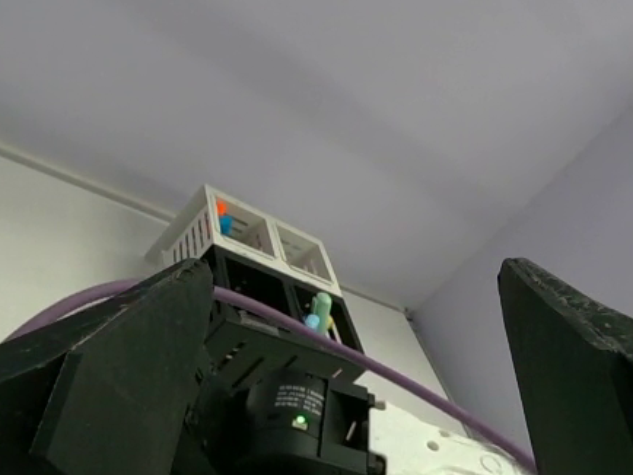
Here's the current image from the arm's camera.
Query: camera to the surface at (272, 201) distance pls
Round it.
Result: The depth is 90 centimeters.
Query: Depth check: which is nearer the camera, the surface at (285, 165) or the surface at (115, 10)?
Result: That would be the surface at (115, 10).
Query: For my depth test, please say which of the surface at (220, 267) and the surface at (451, 214) is the farther object.
Result: The surface at (451, 214), I'd say.
Query: What's the depth to the surface at (416, 47)? Round it.
Result: I'd say 78 centimeters.
Query: How far away does the surface at (171, 60) sit from the point where this was shot? Round it.
Result: About 70 centimeters.
